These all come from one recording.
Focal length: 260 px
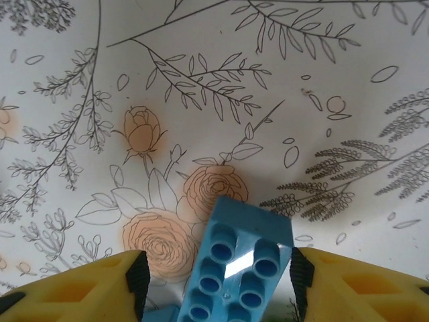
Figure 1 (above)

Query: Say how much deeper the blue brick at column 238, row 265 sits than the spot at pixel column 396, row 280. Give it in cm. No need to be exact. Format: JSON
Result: {"estimate_cm": 3}
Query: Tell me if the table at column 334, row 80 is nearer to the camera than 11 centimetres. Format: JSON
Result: {"estimate": true}
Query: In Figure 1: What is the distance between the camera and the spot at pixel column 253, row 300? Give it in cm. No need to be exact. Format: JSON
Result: {"estimate_cm": 10}
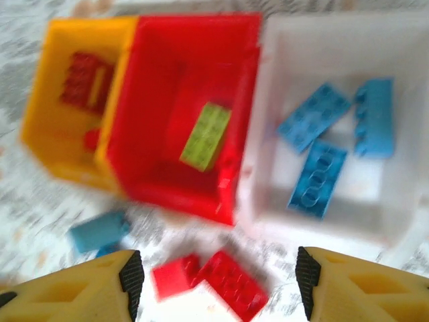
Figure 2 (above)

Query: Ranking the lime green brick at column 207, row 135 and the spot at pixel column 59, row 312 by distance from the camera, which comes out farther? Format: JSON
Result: {"estimate": "lime green brick at column 207, row 135"}
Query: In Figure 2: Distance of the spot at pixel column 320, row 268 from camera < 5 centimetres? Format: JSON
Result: {"estimate": false}
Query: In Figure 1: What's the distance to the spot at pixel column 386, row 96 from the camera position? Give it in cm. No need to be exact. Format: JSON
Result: {"estimate_cm": 8}
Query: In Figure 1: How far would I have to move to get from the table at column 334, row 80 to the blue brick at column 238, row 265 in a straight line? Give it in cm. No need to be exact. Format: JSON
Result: {"estimate_cm": 7}
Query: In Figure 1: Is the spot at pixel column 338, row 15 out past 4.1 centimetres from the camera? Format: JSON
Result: {"estimate": true}
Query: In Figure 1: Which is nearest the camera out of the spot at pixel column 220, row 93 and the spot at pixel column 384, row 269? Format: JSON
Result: {"estimate": "spot at pixel column 384, row 269"}
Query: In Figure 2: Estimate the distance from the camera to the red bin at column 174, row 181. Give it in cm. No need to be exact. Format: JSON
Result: {"estimate_cm": 29}
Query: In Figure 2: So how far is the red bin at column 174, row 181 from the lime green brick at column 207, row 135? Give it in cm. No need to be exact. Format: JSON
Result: {"estimate_cm": 6}
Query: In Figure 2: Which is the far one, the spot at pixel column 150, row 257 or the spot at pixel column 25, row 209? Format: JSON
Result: {"estimate": "spot at pixel column 25, row 209"}
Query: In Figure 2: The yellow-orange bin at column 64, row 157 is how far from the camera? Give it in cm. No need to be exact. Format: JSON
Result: {"estimate_cm": 32}
